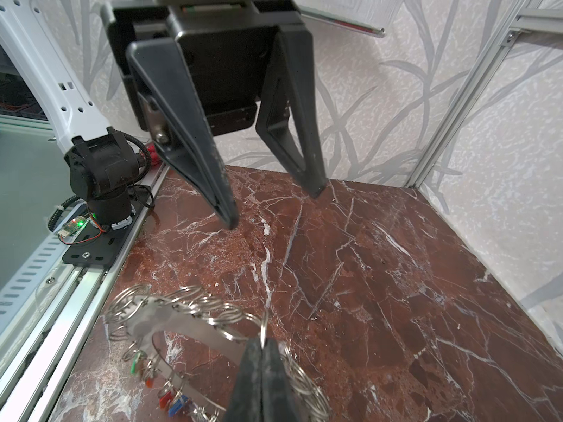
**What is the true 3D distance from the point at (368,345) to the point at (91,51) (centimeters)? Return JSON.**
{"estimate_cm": 79.4}

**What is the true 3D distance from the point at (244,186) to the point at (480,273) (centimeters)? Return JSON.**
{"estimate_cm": 53.0}

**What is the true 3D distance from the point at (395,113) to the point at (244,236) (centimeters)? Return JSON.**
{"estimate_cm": 53.3}

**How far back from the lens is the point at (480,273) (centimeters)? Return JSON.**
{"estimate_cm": 52.9}

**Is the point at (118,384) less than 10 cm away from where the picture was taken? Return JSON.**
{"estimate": false}

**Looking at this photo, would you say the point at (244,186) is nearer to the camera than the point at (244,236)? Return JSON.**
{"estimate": false}

